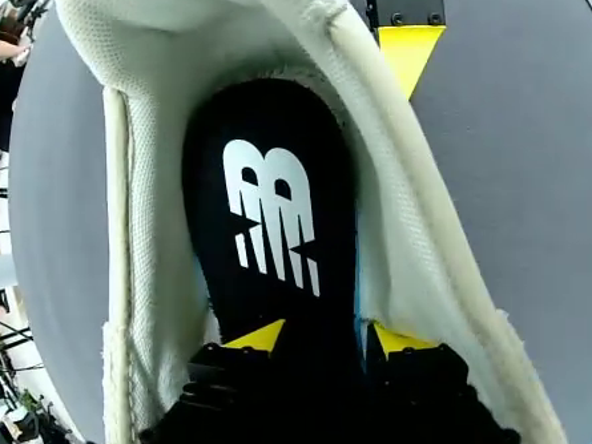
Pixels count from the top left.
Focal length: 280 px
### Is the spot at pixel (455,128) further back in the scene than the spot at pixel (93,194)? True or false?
false

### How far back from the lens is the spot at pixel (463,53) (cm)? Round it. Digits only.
11

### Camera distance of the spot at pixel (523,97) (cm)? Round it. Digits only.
10

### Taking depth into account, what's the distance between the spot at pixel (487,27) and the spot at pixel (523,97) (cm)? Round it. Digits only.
5

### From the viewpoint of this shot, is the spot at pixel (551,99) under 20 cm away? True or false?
true

